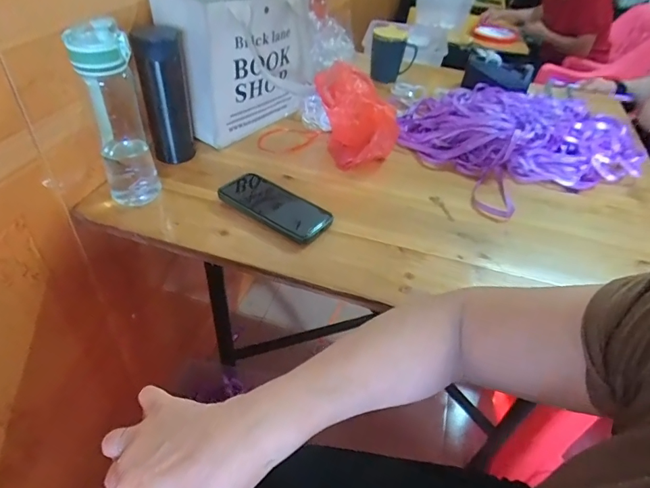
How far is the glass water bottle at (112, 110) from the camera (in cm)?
56.0
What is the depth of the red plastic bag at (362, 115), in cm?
71.9
